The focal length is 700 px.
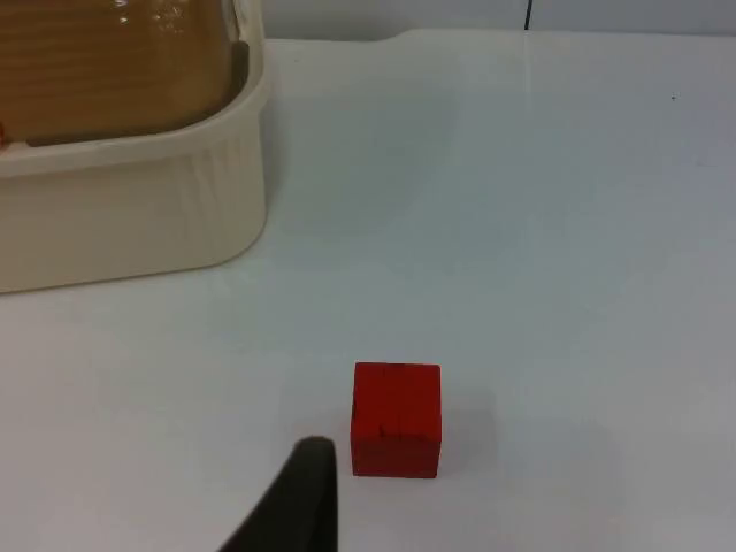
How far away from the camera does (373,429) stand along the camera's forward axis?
1.234 ft

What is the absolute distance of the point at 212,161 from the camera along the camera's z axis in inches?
17.26

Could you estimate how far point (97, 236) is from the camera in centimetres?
46.8

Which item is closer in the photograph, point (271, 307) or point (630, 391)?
point (630, 391)

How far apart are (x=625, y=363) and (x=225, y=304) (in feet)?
0.91

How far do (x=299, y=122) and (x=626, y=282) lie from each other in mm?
316

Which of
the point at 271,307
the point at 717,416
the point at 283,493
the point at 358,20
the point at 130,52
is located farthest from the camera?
the point at 358,20

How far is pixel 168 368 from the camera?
0.47 m

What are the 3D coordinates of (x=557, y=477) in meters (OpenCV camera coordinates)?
(0.112, 0.107, 0.414)

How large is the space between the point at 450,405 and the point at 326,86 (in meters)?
0.36

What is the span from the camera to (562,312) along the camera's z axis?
19.36 inches

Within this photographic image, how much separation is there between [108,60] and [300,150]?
230mm

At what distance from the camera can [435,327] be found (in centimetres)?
48.5

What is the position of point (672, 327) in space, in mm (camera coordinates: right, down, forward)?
(209, 21, 483)

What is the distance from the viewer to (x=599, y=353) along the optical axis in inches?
18.46

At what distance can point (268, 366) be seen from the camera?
46.6 centimetres

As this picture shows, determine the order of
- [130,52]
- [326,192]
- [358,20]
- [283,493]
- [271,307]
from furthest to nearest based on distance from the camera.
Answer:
[358,20] > [326,192] > [271,307] > [130,52] > [283,493]

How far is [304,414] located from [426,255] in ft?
0.52

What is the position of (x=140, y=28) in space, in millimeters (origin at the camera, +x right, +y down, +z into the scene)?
(-128, -152, 401)

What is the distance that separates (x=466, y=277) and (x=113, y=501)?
0.28 m

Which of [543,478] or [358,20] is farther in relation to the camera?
[358,20]

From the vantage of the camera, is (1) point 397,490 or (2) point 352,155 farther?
(2) point 352,155

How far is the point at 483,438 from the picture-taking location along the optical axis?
0.43m
